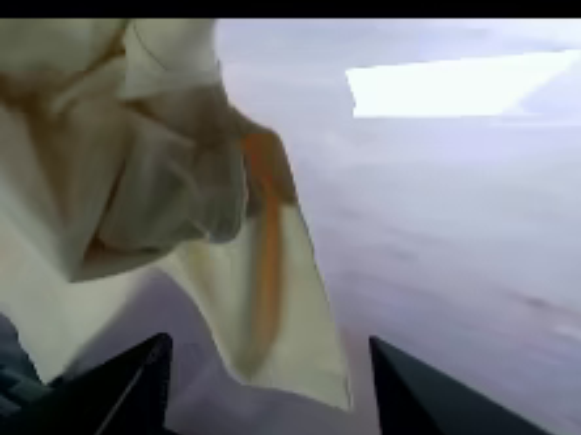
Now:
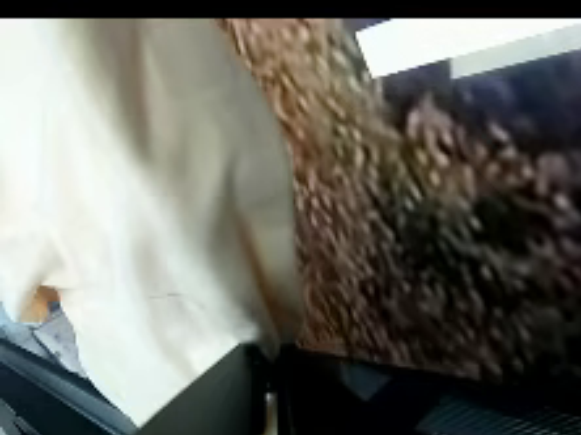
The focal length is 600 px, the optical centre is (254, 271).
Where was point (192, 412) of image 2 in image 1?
on the gripper
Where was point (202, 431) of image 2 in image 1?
on the gripper
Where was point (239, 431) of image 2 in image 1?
on the gripper
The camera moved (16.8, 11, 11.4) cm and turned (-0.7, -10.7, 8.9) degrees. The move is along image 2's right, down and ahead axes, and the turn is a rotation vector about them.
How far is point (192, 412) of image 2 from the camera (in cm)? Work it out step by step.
Match in image 1: it moves with the camera, so can't triangulate
Depth ≈ 11.5 cm
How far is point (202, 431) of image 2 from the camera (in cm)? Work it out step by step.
Match in image 1: it moves with the camera, so can't triangulate
Depth ≈ 10.7 cm
